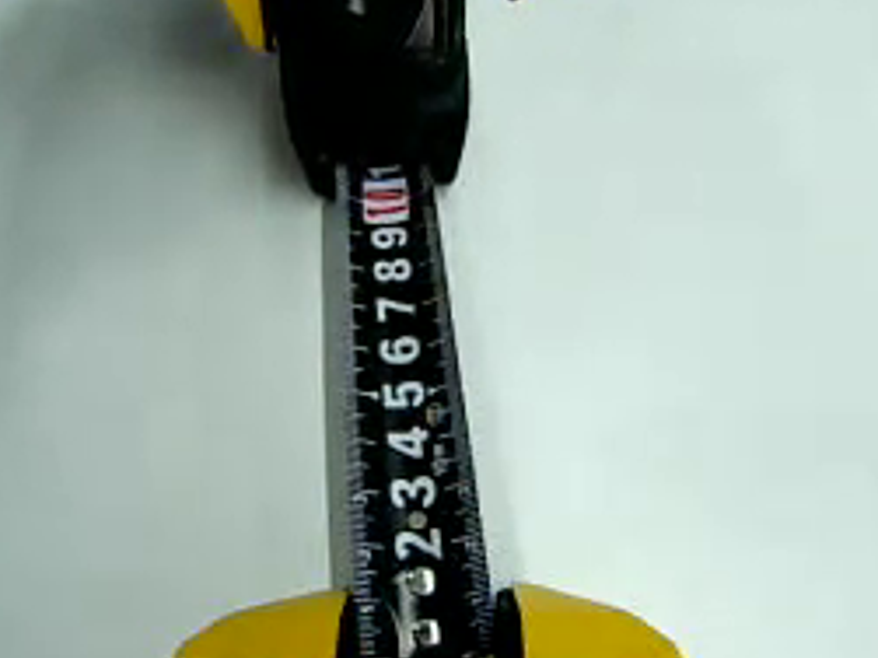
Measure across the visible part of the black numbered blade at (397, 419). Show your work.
Physical span ~ 2.3 cm
Edges: (343, 428), (464, 410)
Span in pixels = sqrt((464 - 343)**2 + (428 - 410)**2) = 122 px
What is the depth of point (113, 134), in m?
0.207
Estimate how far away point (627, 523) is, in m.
0.134
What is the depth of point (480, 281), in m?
0.171
